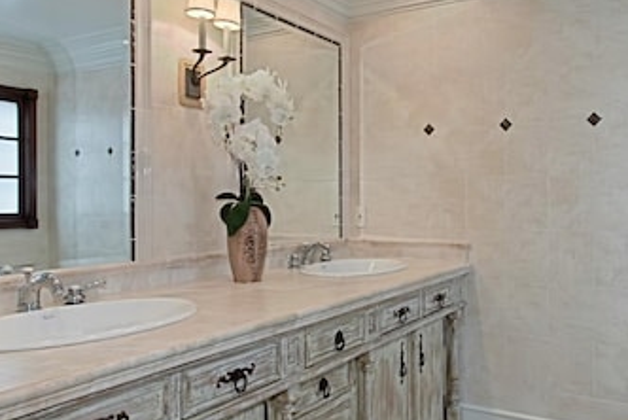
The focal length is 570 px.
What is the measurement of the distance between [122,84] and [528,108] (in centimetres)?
180

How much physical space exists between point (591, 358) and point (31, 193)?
2.33 m

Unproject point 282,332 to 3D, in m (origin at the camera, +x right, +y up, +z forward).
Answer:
(-0.08, -0.34, 1.61)

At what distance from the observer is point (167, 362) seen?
126cm

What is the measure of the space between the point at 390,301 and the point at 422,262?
2.57 ft

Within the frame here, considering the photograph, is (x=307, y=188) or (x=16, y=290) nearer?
(x=16, y=290)

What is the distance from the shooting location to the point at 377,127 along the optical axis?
3139 millimetres

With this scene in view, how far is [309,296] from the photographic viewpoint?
75.2 inches

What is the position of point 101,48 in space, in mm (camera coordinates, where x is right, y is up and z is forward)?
(-687, 532, 1978)

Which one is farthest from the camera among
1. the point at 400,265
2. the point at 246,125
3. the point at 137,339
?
the point at 400,265

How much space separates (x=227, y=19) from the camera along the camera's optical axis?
232cm

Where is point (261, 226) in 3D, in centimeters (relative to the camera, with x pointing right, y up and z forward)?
(-19, -6, 220)

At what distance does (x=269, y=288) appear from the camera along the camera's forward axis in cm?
208

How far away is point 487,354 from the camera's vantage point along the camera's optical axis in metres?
2.80

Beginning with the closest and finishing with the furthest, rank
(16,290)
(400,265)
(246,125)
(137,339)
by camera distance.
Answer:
1. (137,339)
2. (16,290)
3. (246,125)
4. (400,265)

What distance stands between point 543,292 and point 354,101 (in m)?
1.45

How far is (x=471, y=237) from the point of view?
284 centimetres

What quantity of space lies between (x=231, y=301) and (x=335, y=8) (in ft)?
6.31

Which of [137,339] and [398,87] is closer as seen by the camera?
[137,339]

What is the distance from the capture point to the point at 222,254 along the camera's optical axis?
2.35 m

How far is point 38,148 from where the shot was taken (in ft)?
6.05

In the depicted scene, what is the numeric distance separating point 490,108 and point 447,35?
46cm
